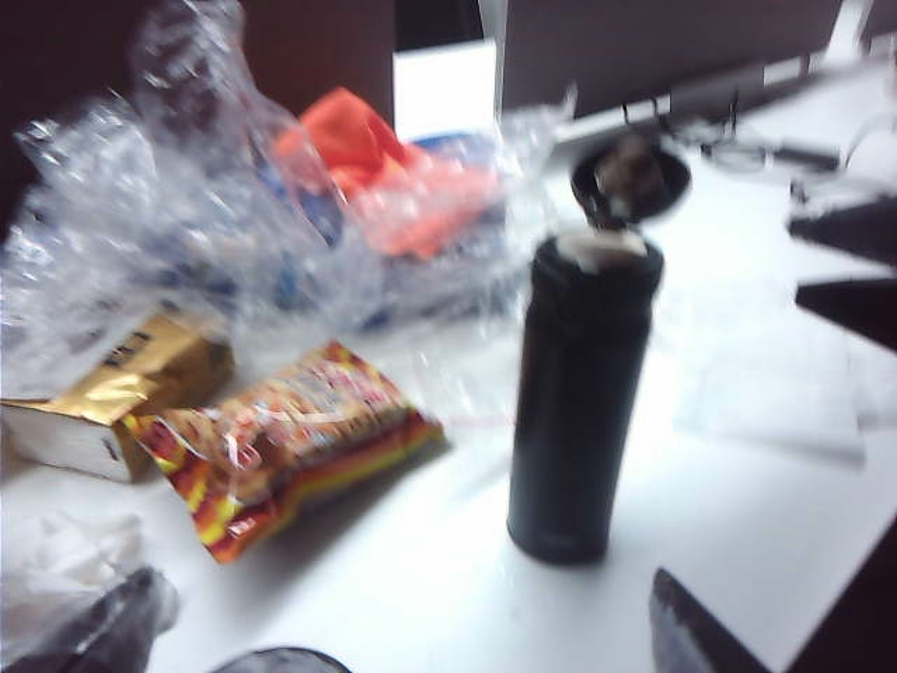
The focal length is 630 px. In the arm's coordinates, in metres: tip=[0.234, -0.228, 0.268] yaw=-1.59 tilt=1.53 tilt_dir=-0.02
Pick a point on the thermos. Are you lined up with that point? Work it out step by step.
Thermos: pixel (582, 394)
Spot straight below the gripper: below the image
Error right in the image ~ 0.062 m
Error up in the image ~ 0.188 m
Image right, in the arm's axes = (cos(yaw), sin(yaw)) = (cos(-1.59), sin(-1.59)) = (-0.019, -1.000)
Image up, in the arm's axes = (-sin(yaw), cos(yaw)) = (1.000, -0.019)
Move = error right * image right + error up * image up = 0.062 * (-0.019, -1.000) + 0.188 * (1.000, -0.019) = (0.187, -0.066) m
Target = tip + move = (0.234, -0.228) + (0.187, -0.066) = (0.421, -0.294) m
Distance to move = sqrt(0.187**2 + (-0.066)**2) = 0.198 m
Lined up (within 0.02 m)? 0.198 >= 0.02, so no
